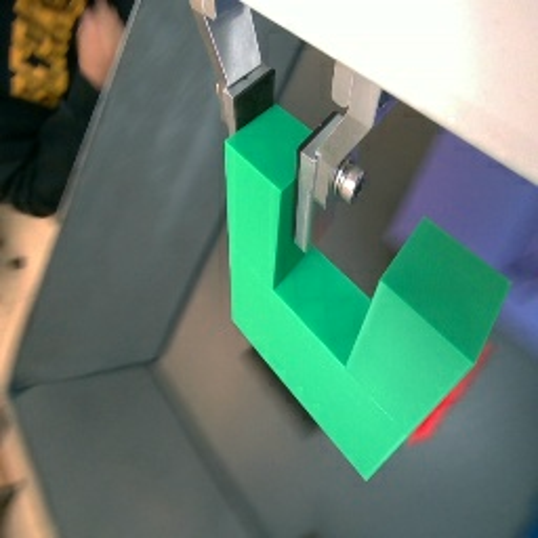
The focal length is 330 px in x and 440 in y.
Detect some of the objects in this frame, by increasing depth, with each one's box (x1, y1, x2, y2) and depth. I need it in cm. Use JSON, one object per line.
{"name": "purple block", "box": [387, 132, 538, 353], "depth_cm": 31.3}
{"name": "red block", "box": [408, 343, 494, 446], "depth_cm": 35.4}

